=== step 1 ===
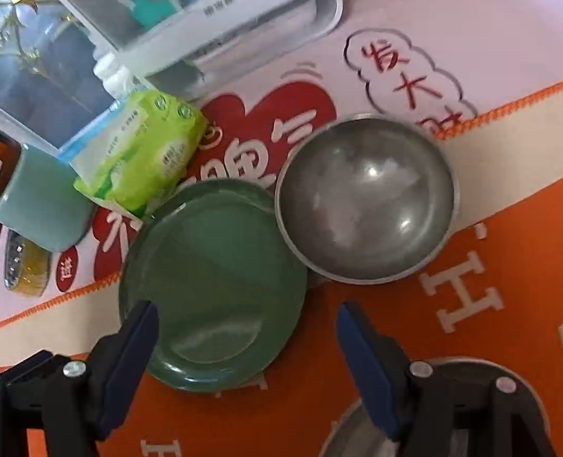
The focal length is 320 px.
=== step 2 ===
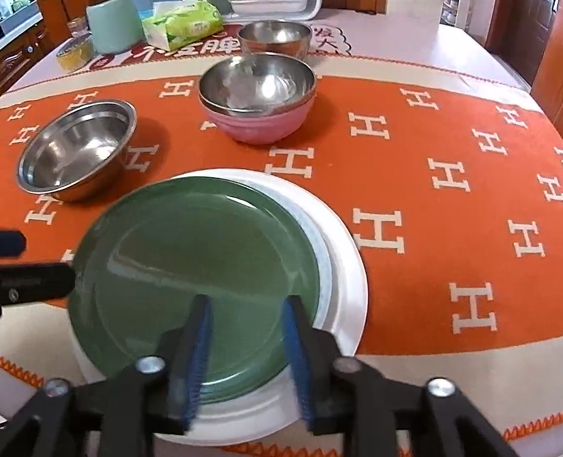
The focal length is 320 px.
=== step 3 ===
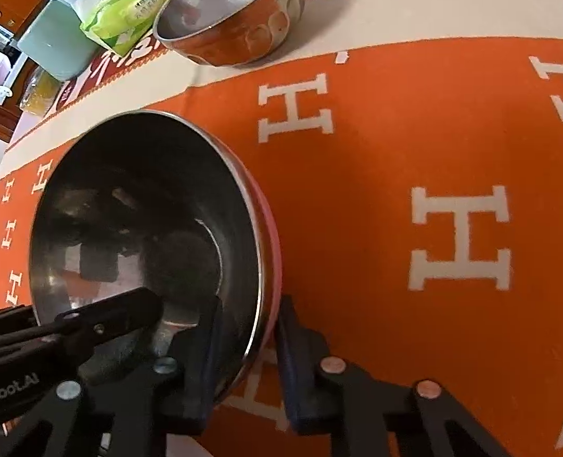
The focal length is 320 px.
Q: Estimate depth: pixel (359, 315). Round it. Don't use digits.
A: thirteen centimetres
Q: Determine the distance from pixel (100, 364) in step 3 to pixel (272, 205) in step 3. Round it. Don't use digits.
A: twelve centimetres
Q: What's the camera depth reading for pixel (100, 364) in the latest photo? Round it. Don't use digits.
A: twelve centimetres
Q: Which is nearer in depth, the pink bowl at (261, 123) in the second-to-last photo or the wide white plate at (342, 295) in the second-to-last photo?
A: the wide white plate
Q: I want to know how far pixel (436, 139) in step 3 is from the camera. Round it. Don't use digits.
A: thirteen centimetres
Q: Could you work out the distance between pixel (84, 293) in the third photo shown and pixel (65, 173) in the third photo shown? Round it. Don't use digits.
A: six centimetres
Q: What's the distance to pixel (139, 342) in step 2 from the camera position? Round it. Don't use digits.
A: eighteen centimetres
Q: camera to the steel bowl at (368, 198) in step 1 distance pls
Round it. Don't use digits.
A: twenty centimetres
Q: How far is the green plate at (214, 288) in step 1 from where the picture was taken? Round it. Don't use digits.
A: twenty-five centimetres
